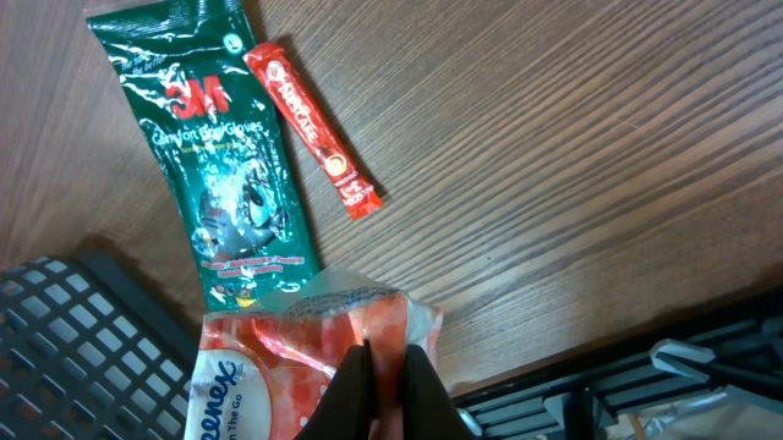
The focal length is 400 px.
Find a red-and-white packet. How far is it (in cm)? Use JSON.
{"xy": [264, 59], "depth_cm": 29.8}
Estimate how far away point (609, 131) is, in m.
0.26
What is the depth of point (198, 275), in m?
0.45
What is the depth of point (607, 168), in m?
0.27
